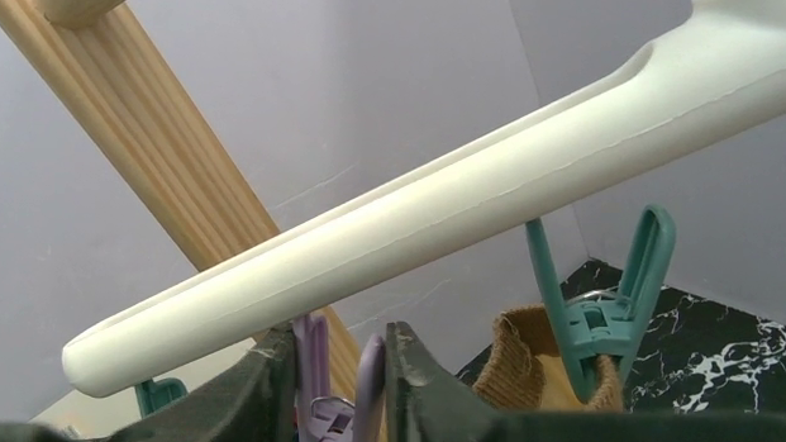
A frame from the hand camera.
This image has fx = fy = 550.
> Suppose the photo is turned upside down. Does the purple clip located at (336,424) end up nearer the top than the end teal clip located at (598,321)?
Yes
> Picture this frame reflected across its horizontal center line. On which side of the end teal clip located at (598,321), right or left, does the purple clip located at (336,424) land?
Left
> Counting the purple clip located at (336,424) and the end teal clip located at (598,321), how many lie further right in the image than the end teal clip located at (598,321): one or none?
None
